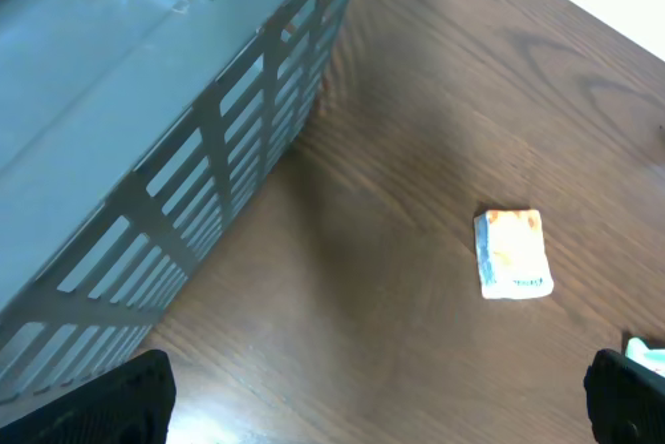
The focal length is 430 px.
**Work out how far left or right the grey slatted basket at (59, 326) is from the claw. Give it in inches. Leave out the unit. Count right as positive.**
-4.3

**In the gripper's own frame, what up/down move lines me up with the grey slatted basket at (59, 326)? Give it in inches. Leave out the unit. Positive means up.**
-1.0

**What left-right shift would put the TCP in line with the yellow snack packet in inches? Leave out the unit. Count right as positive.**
4.6

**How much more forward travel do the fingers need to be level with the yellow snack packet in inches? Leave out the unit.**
9.2

